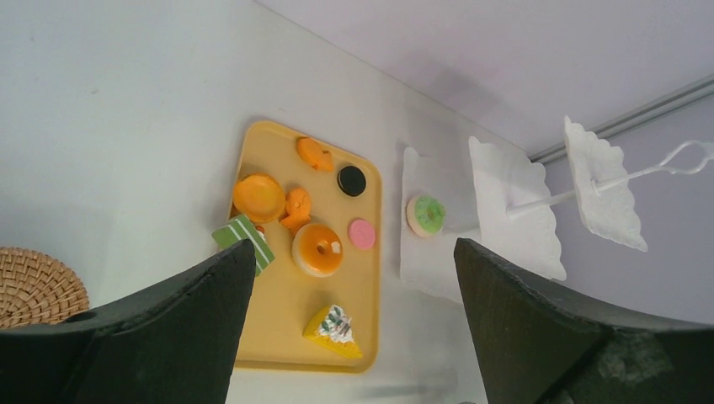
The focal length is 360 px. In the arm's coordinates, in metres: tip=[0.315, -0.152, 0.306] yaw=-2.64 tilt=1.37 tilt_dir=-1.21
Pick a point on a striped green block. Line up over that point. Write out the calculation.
Striped green block: pixel (239, 231)
Spot straight below the gripper: (189, 321)
Error right in the picture ≈ 0.025 m
Error up in the picture ≈ 0.092 m
Picture right, in the arm's axes = (cos(yaw), sin(yaw)) = (cos(-2.64), sin(-2.64)) = (-0.877, -0.481)
Picture up, in the arm's axes = (-sin(yaw), cos(yaw)) = (0.481, -0.877)
Move = error right * picture right + error up * picture up = 0.025 * (-0.877, -0.481) + 0.092 * (0.481, -0.877) = (0.022, -0.093) m
Target = tip + move = (0.315, -0.152) + (0.022, -0.093) = (0.337, -0.245) m
Distance to move = sqrt(0.022^2 + (-0.093)^2) = 0.096 m
Lined up already (within 0.02 m)? 0.096 >= 0.02, so no
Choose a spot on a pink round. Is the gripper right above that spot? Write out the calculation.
Pink round: pixel (360, 231)
Spot straight below the gripper: (189, 321)
Error right in the picture ≈ 0.207 m
Error up in the picture ≈ 0.141 m
Picture right, in the arm's axes = (cos(yaw), sin(yaw)) = (cos(-2.64), sin(-2.64)) = (-0.877, -0.481)
Picture up, in the arm's axes = (-sin(yaw), cos(yaw)) = (0.481, -0.877)
Move = error right * picture right + error up * picture up = 0.207 * (-0.877, -0.481) + 0.141 * (0.481, -0.877) = (-0.114, -0.223) m
Target = tip + move = (0.315, -0.152) + (-0.114, -0.223) = (0.201, -0.375) m
Distance to move = sqrt((-0.114)^2 + (-0.223)^2) = 0.250 m
Lined up (within 0.02 m)? 0.250 >= 0.02, so no
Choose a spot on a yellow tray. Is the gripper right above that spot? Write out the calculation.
Yellow tray: pixel (290, 295)
Spot straight below the gripper: (189, 321)
Error right in the picture ≈ 0.109 m
Error up in the picture ≈ 0.039 m
Picture right, in the arm's axes = (cos(yaw), sin(yaw)) = (cos(-2.64), sin(-2.64)) = (-0.877, -0.481)
Picture up, in the arm's axes = (-sin(yaw), cos(yaw)) = (0.481, -0.877)
Move = error right * picture right + error up * picture up = 0.109 * (-0.877, -0.481) + 0.039 * (0.481, -0.877) = (-0.077, -0.087) m
Target = tip + move = (0.315, -0.152) + (-0.077, -0.087) = (0.238, -0.239) m
Distance to move = sqrt((-0.077)^2 + (-0.087)^2) = 0.116 m
Lined up (within 0.02 m)? 0.116 >= 0.02, so no
